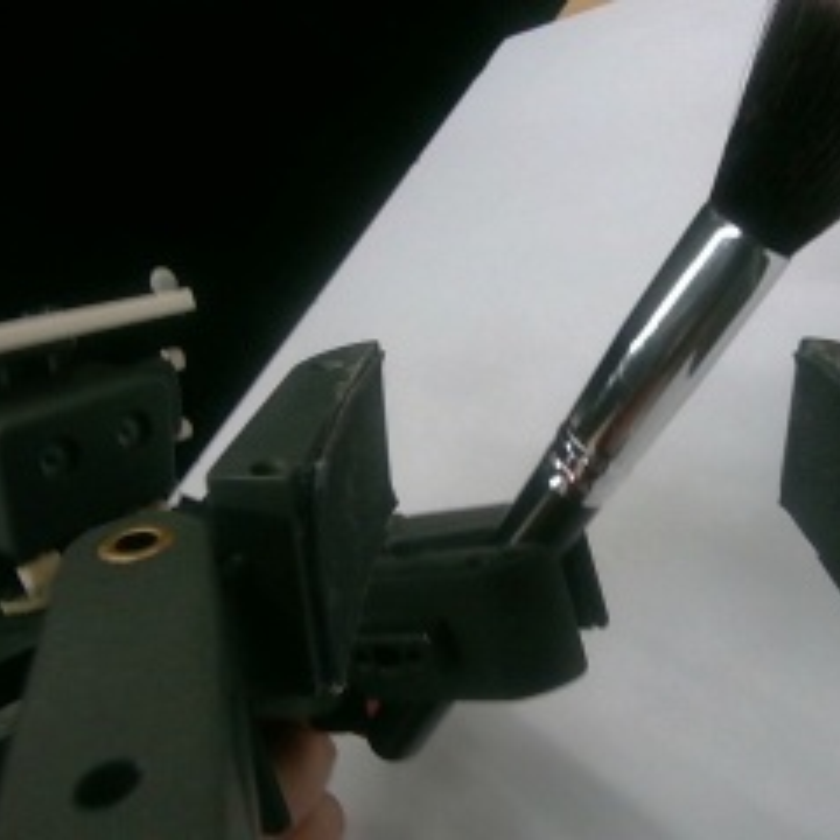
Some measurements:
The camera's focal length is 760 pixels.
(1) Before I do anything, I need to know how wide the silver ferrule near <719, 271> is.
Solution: 1.2cm
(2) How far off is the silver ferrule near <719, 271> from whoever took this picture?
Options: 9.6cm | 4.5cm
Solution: 9.6cm
